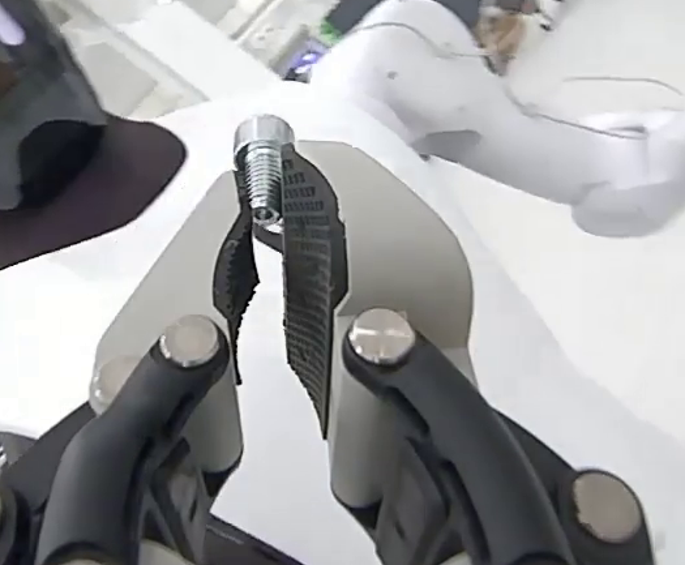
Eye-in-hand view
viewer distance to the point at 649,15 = 126.4 inches
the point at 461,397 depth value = 3.3 inches
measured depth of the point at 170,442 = 3.2 inches
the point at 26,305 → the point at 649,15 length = 144.8 inches
